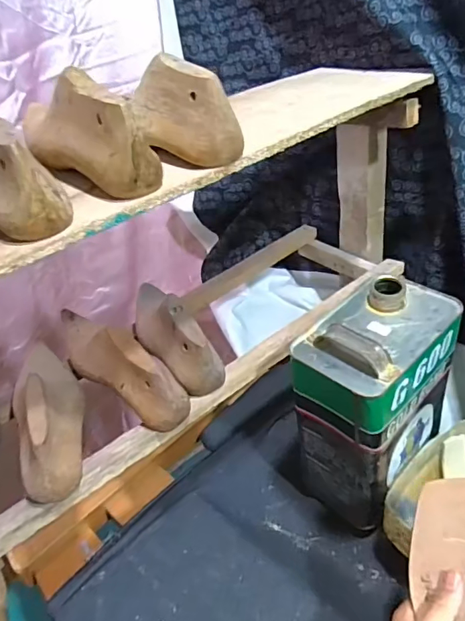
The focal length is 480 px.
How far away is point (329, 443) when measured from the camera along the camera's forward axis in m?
0.517

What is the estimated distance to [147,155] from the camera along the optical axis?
36.8 cm

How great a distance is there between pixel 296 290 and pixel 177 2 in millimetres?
539

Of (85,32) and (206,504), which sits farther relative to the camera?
(85,32)

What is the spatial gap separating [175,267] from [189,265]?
0.102 ft

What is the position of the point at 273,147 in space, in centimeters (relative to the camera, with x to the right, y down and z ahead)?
(3.8, -15.1, 44.1)

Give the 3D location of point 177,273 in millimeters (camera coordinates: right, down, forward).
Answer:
(-121, -80, 1047)

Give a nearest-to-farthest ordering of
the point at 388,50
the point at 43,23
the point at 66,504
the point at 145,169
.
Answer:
the point at 145,169 < the point at 66,504 < the point at 388,50 < the point at 43,23

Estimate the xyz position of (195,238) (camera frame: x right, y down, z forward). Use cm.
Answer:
(-7.8, -15.1, 100.2)

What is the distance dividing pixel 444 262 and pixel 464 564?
0.424 metres

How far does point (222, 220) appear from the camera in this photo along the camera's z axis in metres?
0.897

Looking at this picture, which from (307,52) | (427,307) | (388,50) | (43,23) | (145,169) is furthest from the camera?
(43,23)

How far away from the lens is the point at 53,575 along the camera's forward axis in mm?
581

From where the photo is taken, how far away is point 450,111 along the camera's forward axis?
22.10 inches

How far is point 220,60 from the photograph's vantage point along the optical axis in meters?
0.813

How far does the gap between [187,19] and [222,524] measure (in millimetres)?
803

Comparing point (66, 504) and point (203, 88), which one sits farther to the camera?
point (66, 504)

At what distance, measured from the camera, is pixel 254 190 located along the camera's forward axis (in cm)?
83.1

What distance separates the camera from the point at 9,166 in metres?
0.325

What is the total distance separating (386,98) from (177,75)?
23.8 cm

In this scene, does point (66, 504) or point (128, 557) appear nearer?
point (66, 504)

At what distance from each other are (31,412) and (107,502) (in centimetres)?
24.8

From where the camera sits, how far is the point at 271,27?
746 mm
